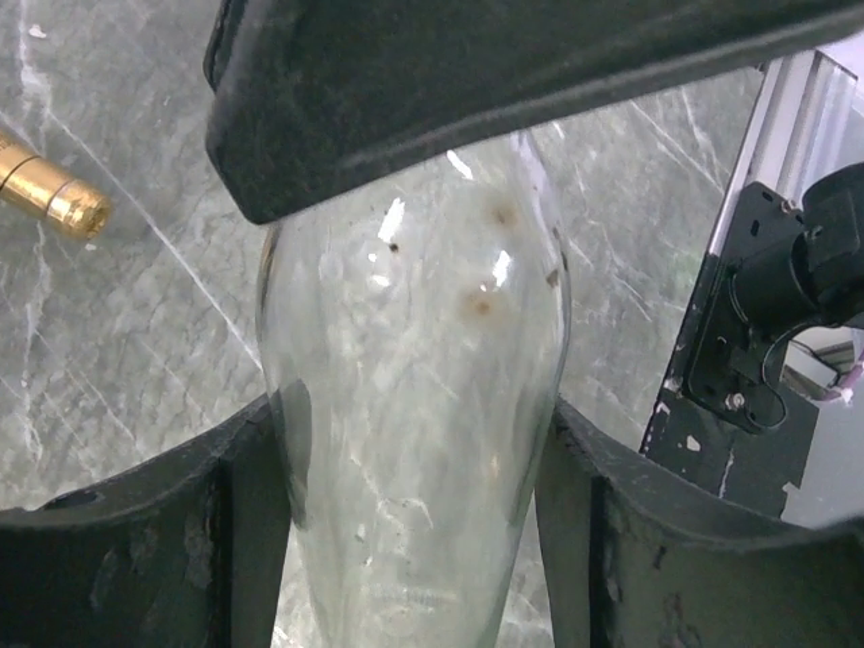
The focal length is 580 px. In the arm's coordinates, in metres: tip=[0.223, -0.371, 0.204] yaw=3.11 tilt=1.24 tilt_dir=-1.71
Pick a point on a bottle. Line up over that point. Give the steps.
Bottle: pixel (411, 331)
Going straight down, the gripper lands at: (420, 395)
Error right in the image ≈ -0.013 m
Error up in the image ≈ 0.002 m
Image right, in the arm's axes = (cos(yaw), sin(yaw)) = (cos(3.11), sin(3.11)) = (-1.000, 0.032)
Image up, in the arm's axes = (-sin(yaw), cos(yaw)) = (-0.032, -1.000)
Move = error right * image right + error up * image up = -0.013 * (-1.000, 0.032) + 0.002 * (-0.032, -1.000) = (0.013, -0.002) m
New position = tip + move = (0.223, -0.371) + (0.013, -0.002) = (0.236, -0.373) m
Distance to move = sqrt(0.013^2 + (-0.002)^2) = 0.013 m
Lined up before the move (within 0.02 m)? 0.013 < 0.02, so yes
